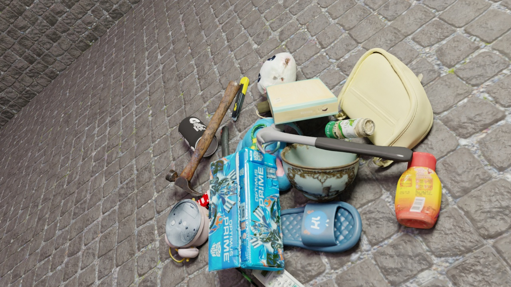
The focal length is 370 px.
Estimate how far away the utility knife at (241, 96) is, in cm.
114.7
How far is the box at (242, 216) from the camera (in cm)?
76.4
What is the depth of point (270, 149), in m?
0.851
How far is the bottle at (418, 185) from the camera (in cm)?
64.5
